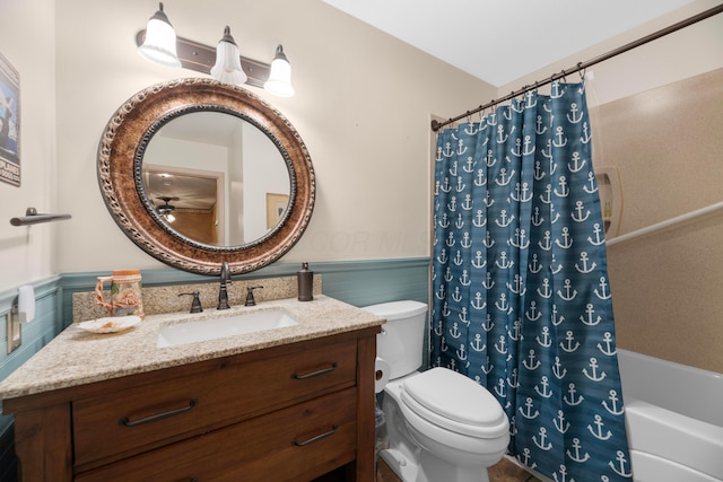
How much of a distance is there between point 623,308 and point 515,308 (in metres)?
0.97

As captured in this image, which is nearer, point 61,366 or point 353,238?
point 61,366

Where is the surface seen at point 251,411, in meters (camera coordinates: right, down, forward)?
(-0.33, 0.52, 0.83)

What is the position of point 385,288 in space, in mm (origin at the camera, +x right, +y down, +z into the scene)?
(163, 318, 1834)

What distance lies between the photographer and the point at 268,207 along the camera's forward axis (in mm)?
1420

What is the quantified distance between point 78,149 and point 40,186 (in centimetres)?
23

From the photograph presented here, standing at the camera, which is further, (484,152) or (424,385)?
(484,152)

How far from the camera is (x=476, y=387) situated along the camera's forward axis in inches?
52.7

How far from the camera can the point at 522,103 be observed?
1542 millimetres

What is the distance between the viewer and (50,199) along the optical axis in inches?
38.9

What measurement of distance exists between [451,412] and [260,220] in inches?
48.8

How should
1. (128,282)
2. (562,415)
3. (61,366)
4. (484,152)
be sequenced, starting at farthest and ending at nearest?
(484,152) > (562,415) > (128,282) > (61,366)

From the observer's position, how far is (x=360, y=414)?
3.36 ft

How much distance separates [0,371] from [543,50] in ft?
10.1

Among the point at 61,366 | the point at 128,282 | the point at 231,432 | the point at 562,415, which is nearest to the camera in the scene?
the point at 61,366

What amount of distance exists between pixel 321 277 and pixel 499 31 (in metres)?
1.94

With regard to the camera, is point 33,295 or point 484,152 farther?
point 484,152

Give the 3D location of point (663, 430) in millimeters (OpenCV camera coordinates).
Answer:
(1172, 736, 1061)

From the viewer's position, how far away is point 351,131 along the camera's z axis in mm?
1689

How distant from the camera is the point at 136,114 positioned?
113cm

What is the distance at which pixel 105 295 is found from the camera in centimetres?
106

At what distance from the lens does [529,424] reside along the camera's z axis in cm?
145

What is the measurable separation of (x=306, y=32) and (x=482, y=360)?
7.12ft
